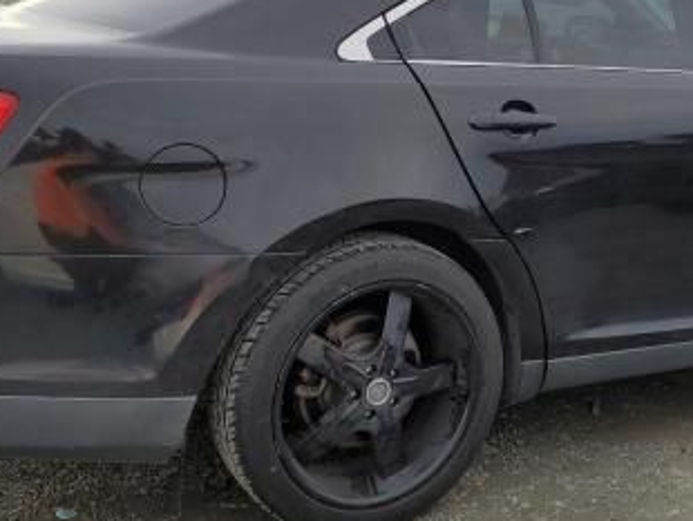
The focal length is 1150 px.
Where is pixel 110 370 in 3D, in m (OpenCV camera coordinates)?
(-0.54, 0.25, 2.73)

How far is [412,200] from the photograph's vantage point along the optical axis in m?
2.91

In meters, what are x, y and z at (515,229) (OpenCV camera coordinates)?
(0.46, -0.08, 3.09)

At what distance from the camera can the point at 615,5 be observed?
340 centimetres

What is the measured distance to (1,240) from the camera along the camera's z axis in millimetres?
2593

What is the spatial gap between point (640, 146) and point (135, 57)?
146 cm

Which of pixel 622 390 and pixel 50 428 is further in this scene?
pixel 622 390

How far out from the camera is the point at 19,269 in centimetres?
262

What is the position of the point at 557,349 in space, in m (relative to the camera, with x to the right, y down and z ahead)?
(0.61, 0.26, 3.29)

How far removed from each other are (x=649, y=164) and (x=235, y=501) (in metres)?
1.52

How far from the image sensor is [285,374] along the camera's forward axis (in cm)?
287

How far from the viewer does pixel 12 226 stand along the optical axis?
2.60 m

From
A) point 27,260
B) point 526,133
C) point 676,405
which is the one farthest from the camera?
point 676,405

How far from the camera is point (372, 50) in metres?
2.97

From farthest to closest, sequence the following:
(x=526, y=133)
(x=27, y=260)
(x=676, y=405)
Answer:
(x=676, y=405) > (x=526, y=133) > (x=27, y=260)

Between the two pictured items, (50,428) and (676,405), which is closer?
(50,428)

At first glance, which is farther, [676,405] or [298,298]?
[676,405]

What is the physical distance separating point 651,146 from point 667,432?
104cm

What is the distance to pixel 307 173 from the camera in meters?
2.79

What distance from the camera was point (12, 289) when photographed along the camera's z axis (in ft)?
8.61

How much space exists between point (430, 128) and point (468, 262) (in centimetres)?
41

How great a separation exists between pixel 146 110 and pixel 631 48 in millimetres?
1531

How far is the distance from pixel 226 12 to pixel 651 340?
159cm
